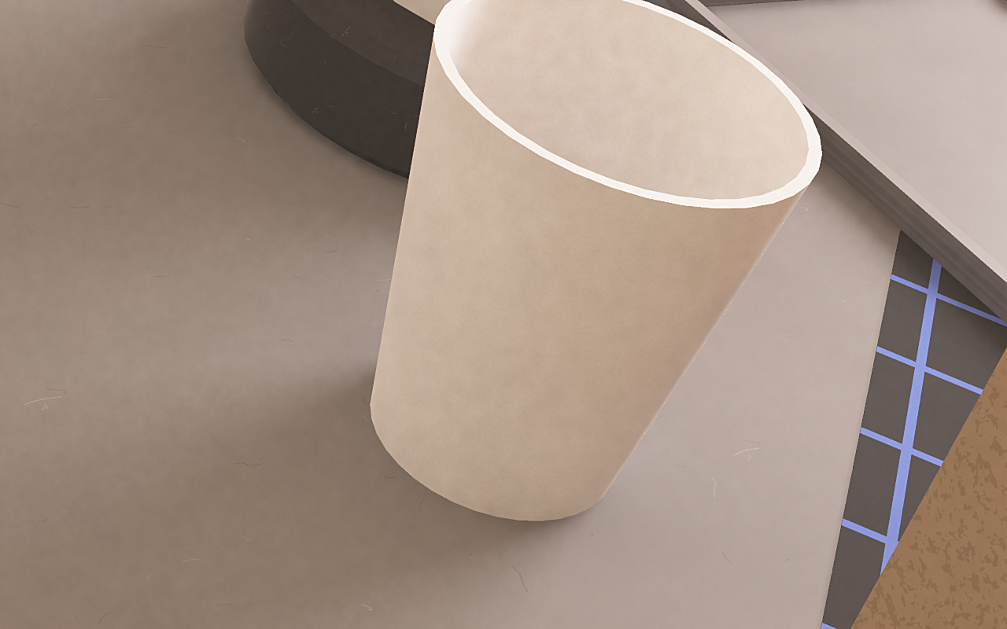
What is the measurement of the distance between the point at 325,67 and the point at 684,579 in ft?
0.594

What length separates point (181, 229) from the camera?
0.539 meters

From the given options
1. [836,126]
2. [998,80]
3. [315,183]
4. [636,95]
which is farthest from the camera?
[998,80]

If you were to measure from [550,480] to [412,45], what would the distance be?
0.151m

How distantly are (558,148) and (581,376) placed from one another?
73 millimetres

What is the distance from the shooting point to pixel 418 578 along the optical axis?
463 mm

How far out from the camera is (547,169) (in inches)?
16.69

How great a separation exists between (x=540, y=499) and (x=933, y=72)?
1.056 feet

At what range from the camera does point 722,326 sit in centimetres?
58.0

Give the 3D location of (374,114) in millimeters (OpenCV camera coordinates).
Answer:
(-35, -54, 580)

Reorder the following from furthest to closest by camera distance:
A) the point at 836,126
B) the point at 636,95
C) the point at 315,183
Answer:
1. the point at 836,126
2. the point at 315,183
3. the point at 636,95

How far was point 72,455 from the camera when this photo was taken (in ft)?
1.510

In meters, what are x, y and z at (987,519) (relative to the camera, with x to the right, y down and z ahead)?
(0.067, 0.028, 0.298)

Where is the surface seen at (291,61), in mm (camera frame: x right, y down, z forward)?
(-58, -70, 591)

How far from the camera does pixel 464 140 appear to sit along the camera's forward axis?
43.6 centimetres

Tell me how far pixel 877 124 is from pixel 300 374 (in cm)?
26.8

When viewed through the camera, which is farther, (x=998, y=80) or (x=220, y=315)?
(x=998, y=80)

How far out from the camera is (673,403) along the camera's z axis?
54.4cm

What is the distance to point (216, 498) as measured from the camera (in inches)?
18.25

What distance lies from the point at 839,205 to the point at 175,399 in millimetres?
250

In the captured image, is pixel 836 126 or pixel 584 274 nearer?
pixel 584 274

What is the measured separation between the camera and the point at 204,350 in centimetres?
50.3
